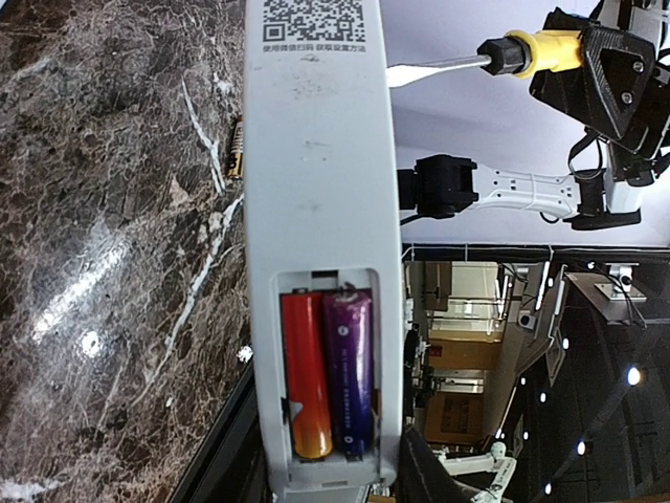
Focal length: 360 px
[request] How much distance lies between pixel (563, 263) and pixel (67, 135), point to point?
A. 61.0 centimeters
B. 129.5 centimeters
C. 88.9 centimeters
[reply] C.
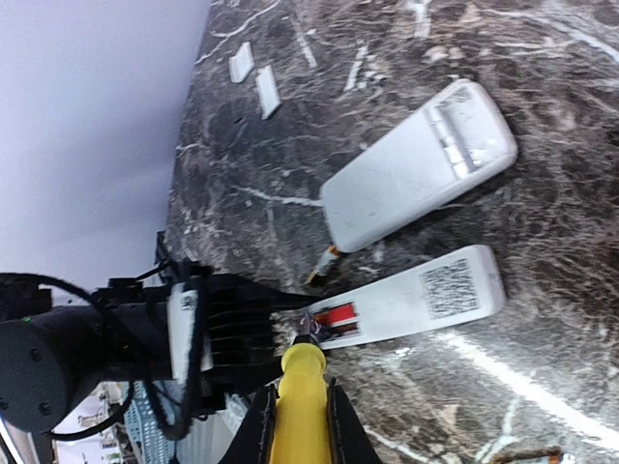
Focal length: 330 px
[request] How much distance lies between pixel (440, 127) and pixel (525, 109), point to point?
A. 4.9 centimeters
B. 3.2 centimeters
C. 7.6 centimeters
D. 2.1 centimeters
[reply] A.
